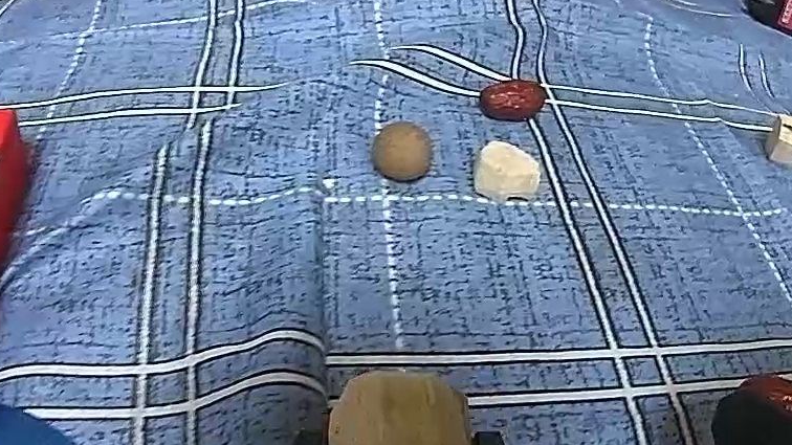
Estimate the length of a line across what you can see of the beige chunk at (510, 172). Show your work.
Physical span ≈ 2.3 cm
Endpoints: (476, 167), (540, 177)
Apparent span = √((540 - 476)² + (177 - 167)²) = 65 px
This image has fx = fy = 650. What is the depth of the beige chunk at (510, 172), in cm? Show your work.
Depth = focal length × physical span / apparent span = 650 × 2.3 / 65 = 23.0 cm
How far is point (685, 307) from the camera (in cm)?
20.1
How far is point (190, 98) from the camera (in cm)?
24.9
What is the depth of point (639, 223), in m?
0.227
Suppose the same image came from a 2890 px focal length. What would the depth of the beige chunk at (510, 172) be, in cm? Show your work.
Depth = focal length × physical span / apparent span = 2890 × 2.3 / 65 = 102.3 cm
